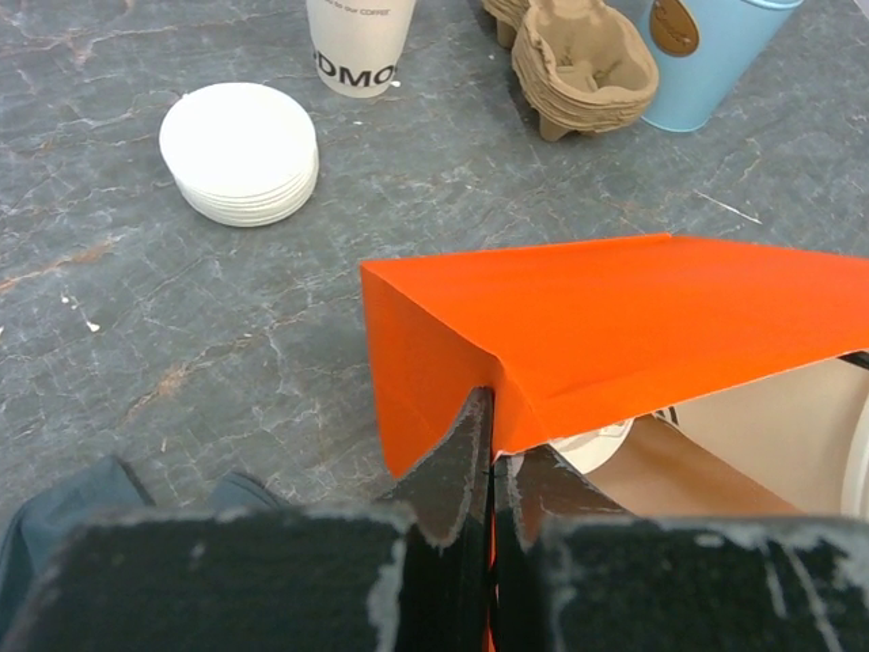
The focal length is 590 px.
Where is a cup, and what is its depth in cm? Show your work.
Pixel: (367, 67)
Endpoints: (314, 48), (402, 48)
Size in pixels = 402 - 314 = 88 px
Real size ≈ 6.4 cm
Distance from the camera = focal length * real size / size in pixels = 590 * 6.4 / 88 = 42.9 cm
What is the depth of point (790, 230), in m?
0.540
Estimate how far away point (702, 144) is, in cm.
55.5
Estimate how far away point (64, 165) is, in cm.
37.9
